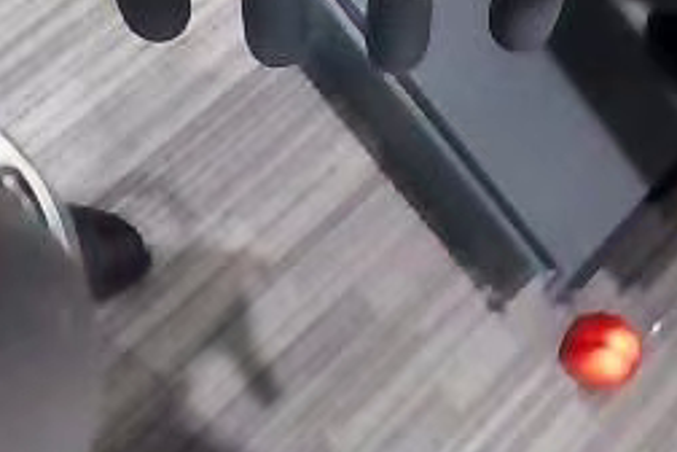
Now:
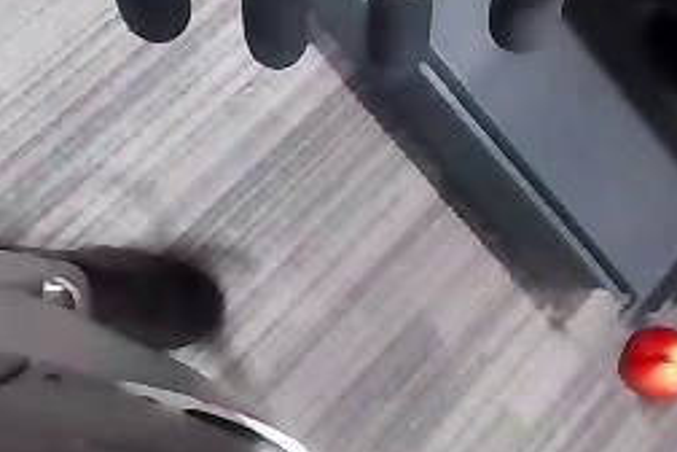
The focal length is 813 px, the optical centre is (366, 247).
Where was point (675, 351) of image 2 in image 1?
[614, 337]
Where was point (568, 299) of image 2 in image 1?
[507, 281]
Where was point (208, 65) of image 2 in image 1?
hidden
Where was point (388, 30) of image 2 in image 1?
on the gripper
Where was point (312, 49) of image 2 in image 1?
hidden
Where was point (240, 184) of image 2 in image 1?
[168, 144]
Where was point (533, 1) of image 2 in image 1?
on the gripper
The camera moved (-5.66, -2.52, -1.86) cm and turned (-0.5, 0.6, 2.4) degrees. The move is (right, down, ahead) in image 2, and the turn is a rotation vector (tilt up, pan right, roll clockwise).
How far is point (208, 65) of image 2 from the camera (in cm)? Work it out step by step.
Same point in image 1: hidden, so can't triangulate
Depth by eye: about 58.4 cm
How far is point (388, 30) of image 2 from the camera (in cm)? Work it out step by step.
Same point in image 1: it moves with the camera, so can't triangulate
Depth by eye: about 17.0 cm
